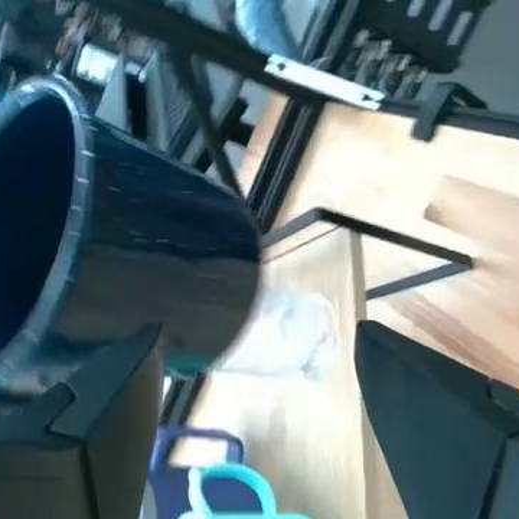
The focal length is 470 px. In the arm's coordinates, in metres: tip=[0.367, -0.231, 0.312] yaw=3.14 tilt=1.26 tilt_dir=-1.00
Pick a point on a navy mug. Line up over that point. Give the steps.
Navy mug: pixel (77, 257)
Spot straight below the gripper: right of the picture
Error right in the picture ≈ -0.032 m
Error up in the picture ≈ 0.030 m
Picture right, in the arm's axes = (cos(yaw), sin(yaw)) = (cos(3.14), sin(3.14)) = (-1.000, 0.002)
Picture up, in the arm's axes = (-sin(yaw), cos(yaw)) = (-0.002, -1.000)
Move = error right × picture right + error up × picture up = -0.032 × (-1.000, 0.002) + 0.030 × (-0.002, -1.000) = (0.032, -0.030) m
Goal = tip + move = (0.367, -0.231) + (0.032, -0.030) = (0.399, -0.261) m
Distance to move = √(0.032² + (-0.030)²) = 0.044 m
Lined up before the move (within 0.02 m)? 0.044 ≥ 0.02, so no
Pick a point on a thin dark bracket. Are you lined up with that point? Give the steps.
Thin dark bracket: pixel (462, 264)
Spot straight below the gripper: right of the picture
Error right in the picture ≈ -0.109 m
Error up in the picture ≈ 0.185 m
Picture right, in the arm's axes = (cos(yaw), sin(yaw)) = (cos(3.14), sin(3.14)) = (-1.000, 0.002)
Picture up, in the arm's axes = (-sin(yaw), cos(yaw)) = (-0.002, -1.000)
Move = error right × picture right + error up × picture up = -0.109 × (-1.000, 0.002) + 0.185 × (-0.002, -1.000) = (0.109, -0.185) m
Goal = tip + move = (0.367, -0.231) + (0.109, -0.185) = (0.476, -0.416) m
Distance to move = √(0.109² + (-0.185)²) = 0.215 m
Lined up (within 0.02 m)? 0.215 ≥ 0.02, so no
